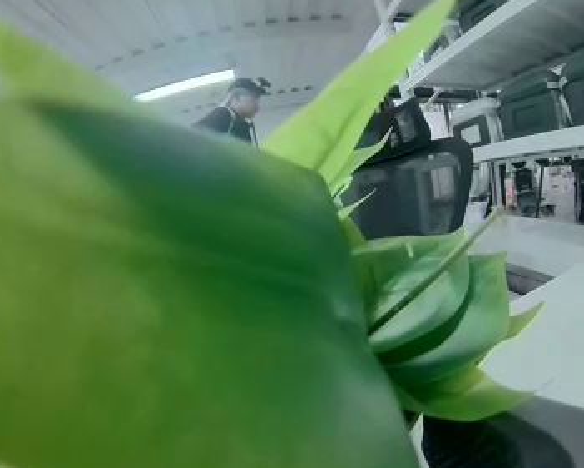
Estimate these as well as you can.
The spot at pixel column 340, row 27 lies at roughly 2526 mm from the camera.
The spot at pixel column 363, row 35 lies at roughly 2707 mm from the camera.
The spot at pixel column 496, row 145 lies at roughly 733 mm from the camera.
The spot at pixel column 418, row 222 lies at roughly 663 mm from the camera.
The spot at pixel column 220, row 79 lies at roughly 2657 mm from the camera.
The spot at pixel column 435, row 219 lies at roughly 625 mm from the camera.
